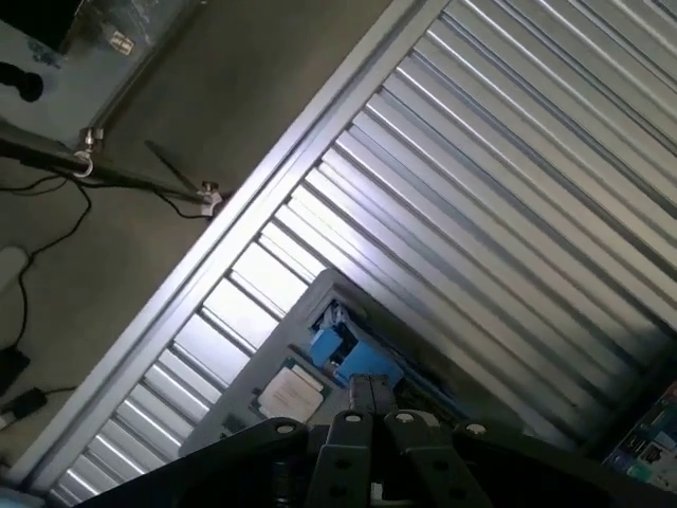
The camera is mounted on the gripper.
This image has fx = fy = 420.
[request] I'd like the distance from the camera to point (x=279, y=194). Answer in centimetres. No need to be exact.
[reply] Around 35 cm
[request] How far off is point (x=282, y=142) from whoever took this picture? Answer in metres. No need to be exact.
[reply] Around 0.35 m
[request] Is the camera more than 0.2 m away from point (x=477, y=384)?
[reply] Yes
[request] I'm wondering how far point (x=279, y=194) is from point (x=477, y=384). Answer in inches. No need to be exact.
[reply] Around 9 in
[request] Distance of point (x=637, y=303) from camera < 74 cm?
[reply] Yes
